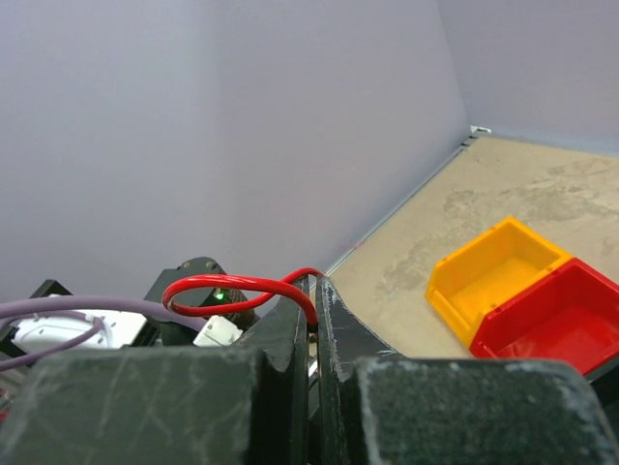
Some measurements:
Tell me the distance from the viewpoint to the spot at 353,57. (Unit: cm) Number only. 73.6
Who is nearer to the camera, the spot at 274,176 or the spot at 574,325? spot at 574,325
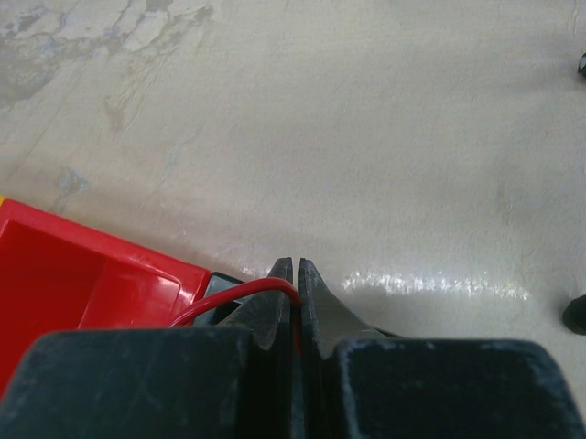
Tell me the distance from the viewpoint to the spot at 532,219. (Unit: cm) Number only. 21.1
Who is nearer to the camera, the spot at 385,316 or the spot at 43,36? spot at 385,316
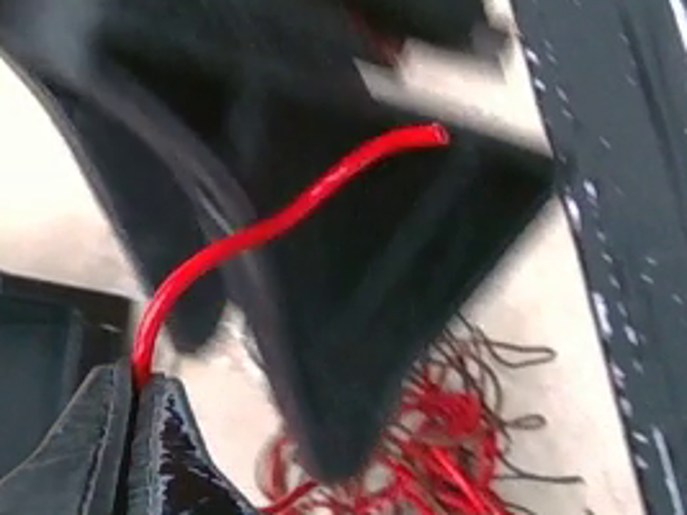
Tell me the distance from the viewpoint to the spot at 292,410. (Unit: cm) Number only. 18.9
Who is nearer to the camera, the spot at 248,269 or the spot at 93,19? spot at 93,19
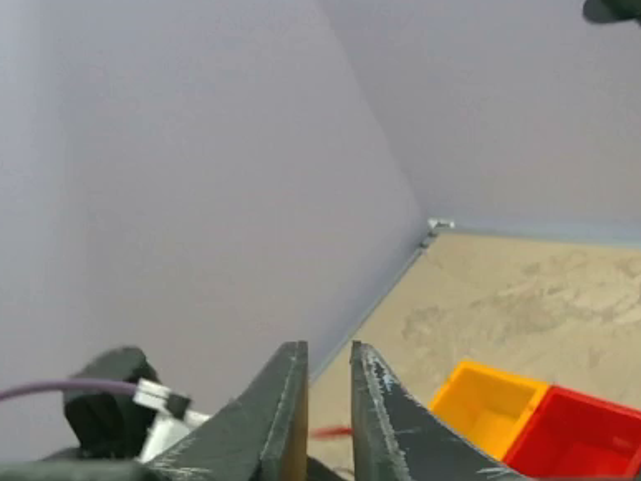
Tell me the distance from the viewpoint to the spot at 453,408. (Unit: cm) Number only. 74.7
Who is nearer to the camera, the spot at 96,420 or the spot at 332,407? spot at 96,420
